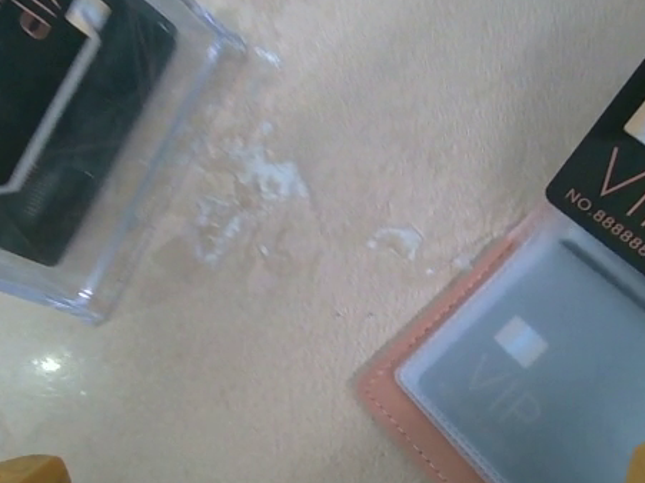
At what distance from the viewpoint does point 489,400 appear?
133mm

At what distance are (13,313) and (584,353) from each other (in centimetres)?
18.1

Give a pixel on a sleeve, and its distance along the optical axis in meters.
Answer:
(515,360), 0.134 meters

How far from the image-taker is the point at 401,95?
0.170 meters

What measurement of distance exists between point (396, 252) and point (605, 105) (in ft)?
0.228

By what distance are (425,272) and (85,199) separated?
112mm

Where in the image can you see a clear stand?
(43, 157)

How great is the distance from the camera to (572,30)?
159mm

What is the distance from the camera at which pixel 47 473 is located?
0.088 metres

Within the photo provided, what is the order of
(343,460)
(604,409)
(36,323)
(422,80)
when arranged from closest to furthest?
(604,409) < (343,460) < (422,80) < (36,323)

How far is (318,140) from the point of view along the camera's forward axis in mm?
175

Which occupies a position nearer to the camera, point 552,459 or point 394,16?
point 552,459

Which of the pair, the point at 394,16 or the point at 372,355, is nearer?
the point at 372,355

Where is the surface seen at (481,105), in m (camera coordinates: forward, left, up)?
(0.162, -0.046, 0.039)

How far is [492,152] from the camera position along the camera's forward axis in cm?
15.7

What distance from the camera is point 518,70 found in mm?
161

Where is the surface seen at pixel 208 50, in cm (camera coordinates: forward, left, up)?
(19.6, 3.9, 6.5)

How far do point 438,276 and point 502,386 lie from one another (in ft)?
0.113

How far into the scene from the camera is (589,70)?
0.155m
